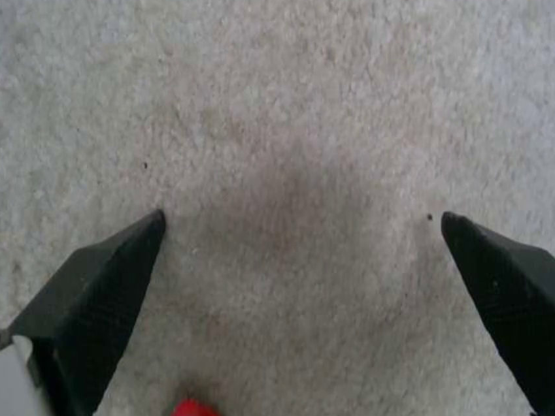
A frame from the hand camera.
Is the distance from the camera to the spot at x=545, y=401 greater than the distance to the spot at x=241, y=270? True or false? False
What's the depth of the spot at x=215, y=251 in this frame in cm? About 12.8 centimetres
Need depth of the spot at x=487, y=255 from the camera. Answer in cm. About 9.9 centimetres
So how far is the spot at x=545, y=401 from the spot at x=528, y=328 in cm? About 1.3 centimetres
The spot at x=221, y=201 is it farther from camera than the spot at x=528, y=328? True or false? True
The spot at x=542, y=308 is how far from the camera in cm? About 7.9 centimetres
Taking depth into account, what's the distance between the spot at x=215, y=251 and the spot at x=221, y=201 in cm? About 1.5 centimetres
